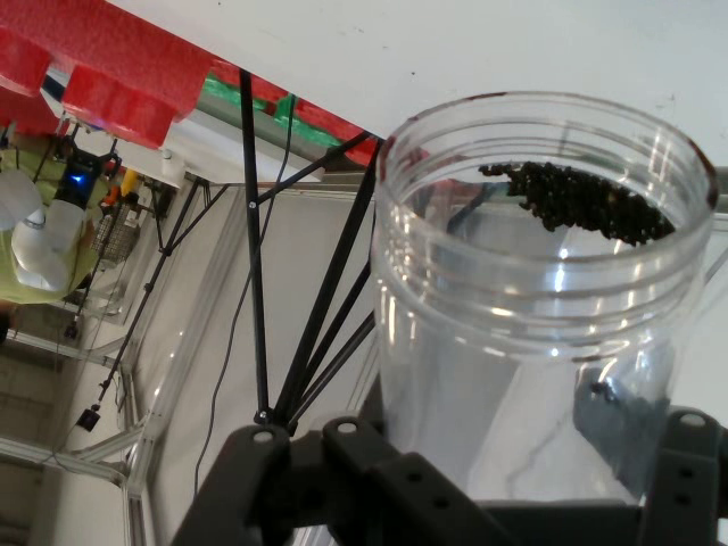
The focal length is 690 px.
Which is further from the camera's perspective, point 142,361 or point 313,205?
point 142,361

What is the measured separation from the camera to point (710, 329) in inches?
27.50

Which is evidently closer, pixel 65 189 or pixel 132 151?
pixel 65 189

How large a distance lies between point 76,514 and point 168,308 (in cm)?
99.4

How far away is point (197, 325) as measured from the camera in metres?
2.72

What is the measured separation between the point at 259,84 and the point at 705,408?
716 millimetres

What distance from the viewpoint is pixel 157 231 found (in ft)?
11.01

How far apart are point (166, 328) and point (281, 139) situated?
78.11 inches

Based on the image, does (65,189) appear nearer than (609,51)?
No

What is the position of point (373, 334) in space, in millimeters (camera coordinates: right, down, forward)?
(16, 105, 1169)

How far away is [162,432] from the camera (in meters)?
2.71

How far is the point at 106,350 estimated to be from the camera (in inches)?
142.96

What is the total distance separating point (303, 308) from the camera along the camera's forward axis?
1807 millimetres

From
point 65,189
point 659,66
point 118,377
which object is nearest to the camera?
point 659,66

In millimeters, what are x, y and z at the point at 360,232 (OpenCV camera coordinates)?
(-9, -90, 1513)

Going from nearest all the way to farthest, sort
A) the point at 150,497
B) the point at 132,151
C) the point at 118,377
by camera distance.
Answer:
the point at 132,151 → the point at 150,497 → the point at 118,377

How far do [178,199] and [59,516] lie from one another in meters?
1.66

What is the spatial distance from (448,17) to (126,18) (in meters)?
0.44

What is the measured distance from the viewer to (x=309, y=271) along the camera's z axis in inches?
72.97

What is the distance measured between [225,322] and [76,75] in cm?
174.5

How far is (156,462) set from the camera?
2.63 metres

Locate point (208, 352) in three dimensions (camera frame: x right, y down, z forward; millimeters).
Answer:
(-564, 286, 2502)

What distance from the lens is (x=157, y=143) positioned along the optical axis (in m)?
0.80
